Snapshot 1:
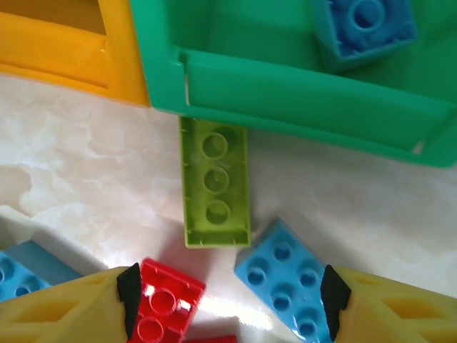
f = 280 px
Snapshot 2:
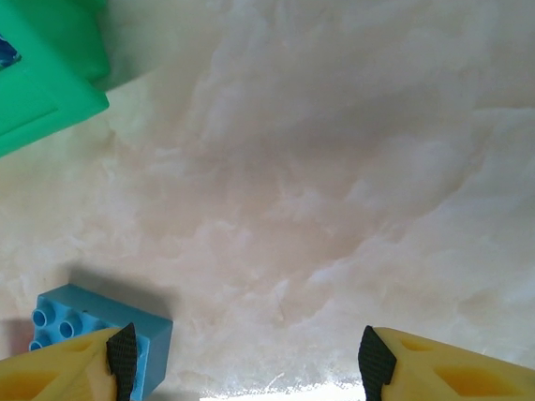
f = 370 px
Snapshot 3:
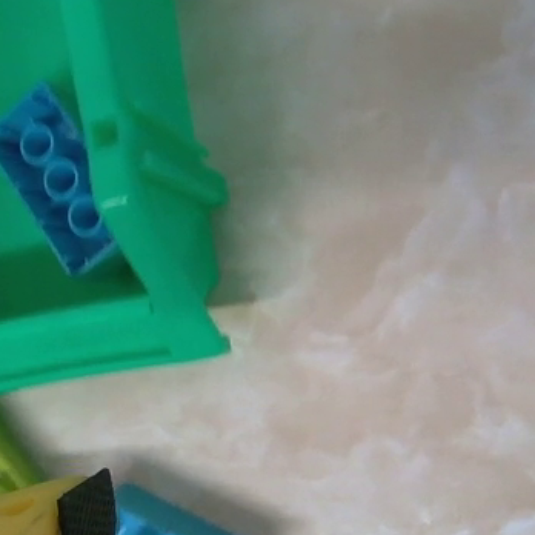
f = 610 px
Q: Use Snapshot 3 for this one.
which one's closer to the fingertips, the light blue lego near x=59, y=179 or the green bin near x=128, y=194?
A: The green bin
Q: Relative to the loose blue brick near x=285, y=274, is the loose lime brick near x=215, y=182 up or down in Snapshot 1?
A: Up
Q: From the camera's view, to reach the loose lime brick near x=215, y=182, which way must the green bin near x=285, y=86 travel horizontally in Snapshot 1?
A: Left
